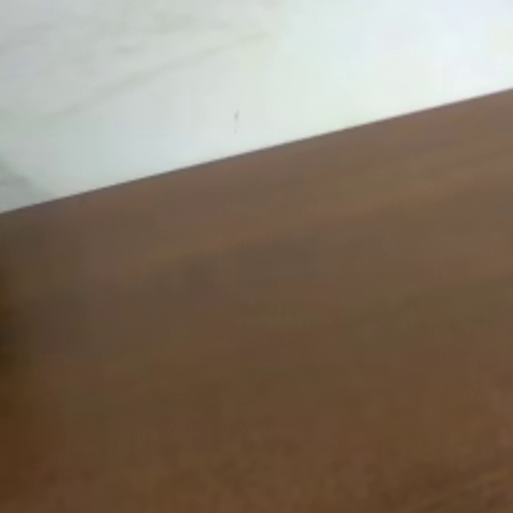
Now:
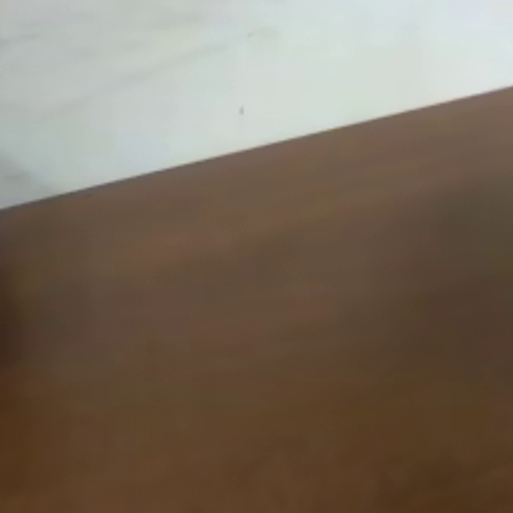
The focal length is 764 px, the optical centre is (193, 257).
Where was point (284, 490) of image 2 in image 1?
[279, 494]
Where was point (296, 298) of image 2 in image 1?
[291, 302]
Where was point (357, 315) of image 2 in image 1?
[352, 318]
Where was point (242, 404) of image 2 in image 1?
[237, 407]
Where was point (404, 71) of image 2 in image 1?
[398, 74]
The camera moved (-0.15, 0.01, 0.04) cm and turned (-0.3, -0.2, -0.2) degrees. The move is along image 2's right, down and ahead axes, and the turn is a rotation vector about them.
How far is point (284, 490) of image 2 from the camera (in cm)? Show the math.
In image 1: (279, 494)
Lens distortion: small
Corrected for the turn = (279, 494) rotated by (0.3, 0.2, 0.2) degrees = (281, 490)
Shift in x = 281 - 284 = -3 px, too small to triangulate
Estimated depth ~ 31.6 cm
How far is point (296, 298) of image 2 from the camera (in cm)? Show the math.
In image 1: (291, 302)
Lens distortion: small
Corrected for the turn = (291, 302) rotated by (0.3, 0.2, 0.2) degrees = (294, 298)
Shift in x = 294 - 296 = -2 px, too small to triangulate
Estimated depth ~ 43.6 cm
